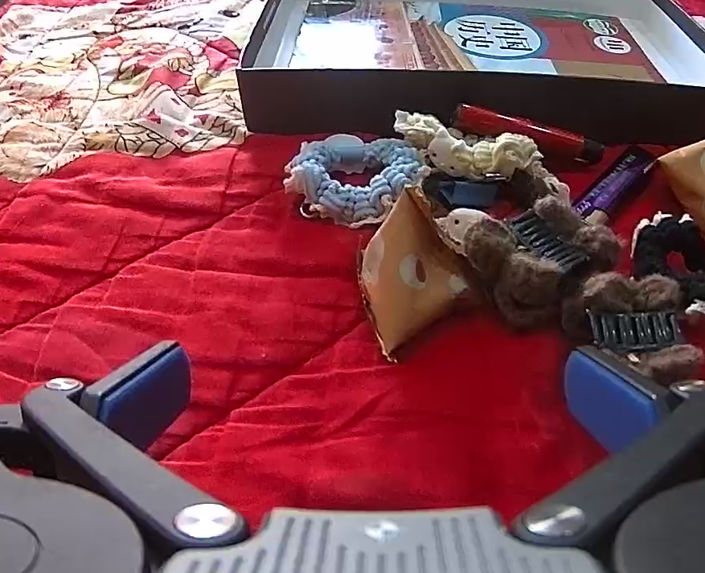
### Tell me the distance from the viewpoint to the fuzzy brown scrunchie at x=539, y=276.
approx. 20.7 centimetres

### How far away does the shallow black box at x=377, y=102 sit from the point where this was shot?
approx. 30.6 centimetres

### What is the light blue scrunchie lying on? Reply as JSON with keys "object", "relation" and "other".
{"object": "light blue scrunchie", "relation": "on", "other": "red quilted cloth"}

### Pick the farther one: the spot at x=193, y=544 or the purple tube at x=616, y=186.
the purple tube at x=616, y=186

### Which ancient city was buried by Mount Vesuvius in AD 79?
Pompeii was buried when Mount Vesuvius erupted in AD 79.

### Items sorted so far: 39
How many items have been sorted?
So far, 39 items have been sorted.

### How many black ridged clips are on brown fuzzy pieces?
two clips

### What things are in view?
scrunchies, fuzzy brown hair clips, an orange spotted packet, red and purple tubes, a black box, quilted cloth, a gripper

